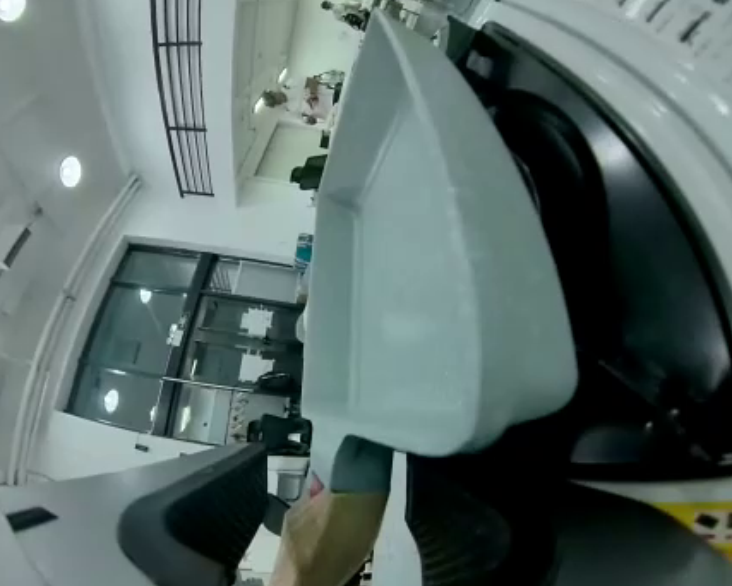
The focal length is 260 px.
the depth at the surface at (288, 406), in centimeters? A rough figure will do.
365
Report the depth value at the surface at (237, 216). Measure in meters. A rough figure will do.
4.59
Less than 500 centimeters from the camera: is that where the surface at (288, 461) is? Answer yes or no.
yes
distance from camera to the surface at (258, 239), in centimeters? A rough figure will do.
450
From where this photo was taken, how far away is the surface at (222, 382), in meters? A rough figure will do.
3.53
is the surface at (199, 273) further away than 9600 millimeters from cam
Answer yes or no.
no
